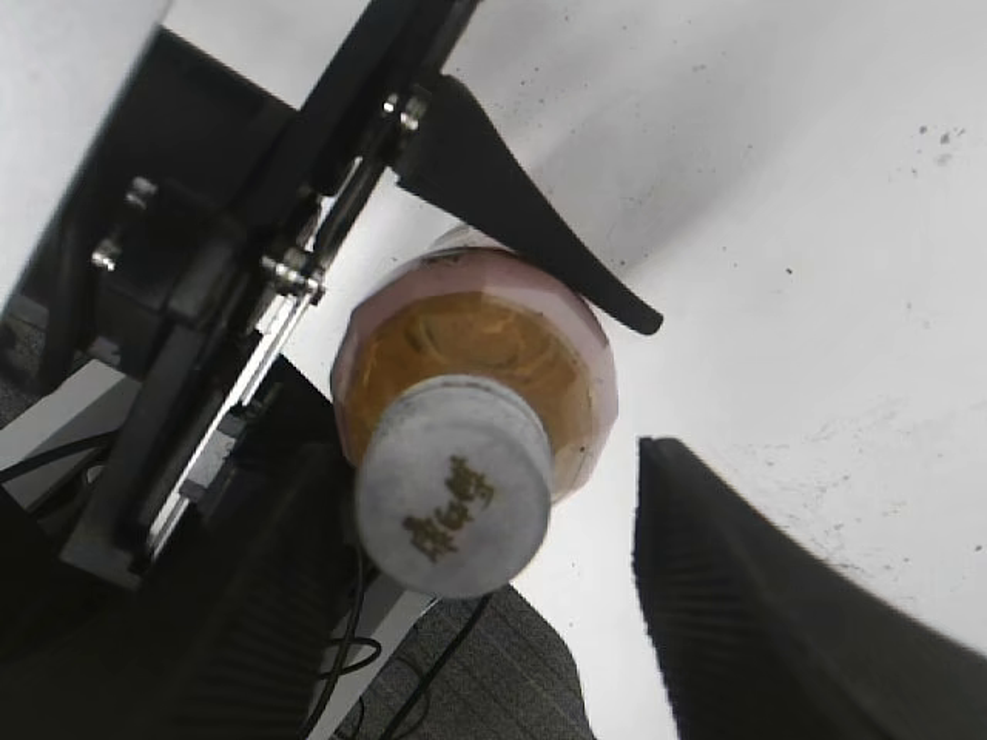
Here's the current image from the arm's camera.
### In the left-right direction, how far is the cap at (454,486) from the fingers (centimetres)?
0.5 cm left, more or less.

